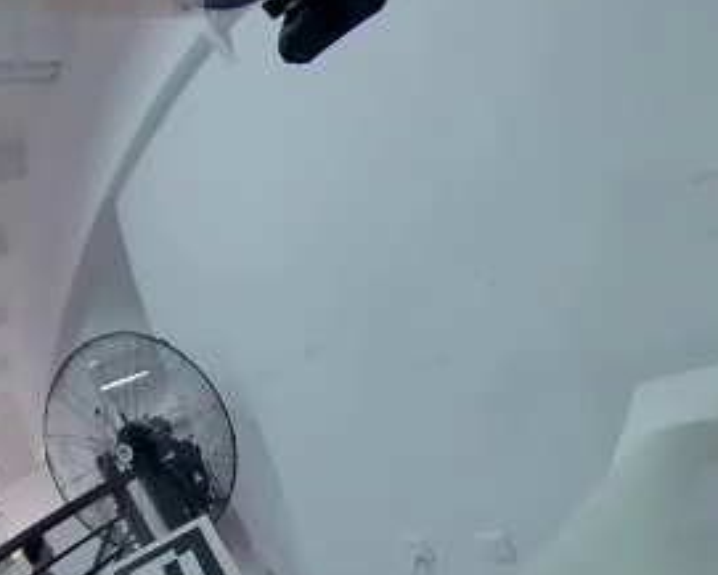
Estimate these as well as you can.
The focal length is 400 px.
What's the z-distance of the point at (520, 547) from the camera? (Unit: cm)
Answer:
80.6 centimetres
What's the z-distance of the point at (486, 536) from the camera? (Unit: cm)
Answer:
87.3 centimetres
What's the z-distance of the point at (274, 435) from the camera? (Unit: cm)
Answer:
138.1 centimetres
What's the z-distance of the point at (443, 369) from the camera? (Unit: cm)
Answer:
91.0 centimetres
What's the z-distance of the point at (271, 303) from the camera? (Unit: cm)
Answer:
128.7 centimetres
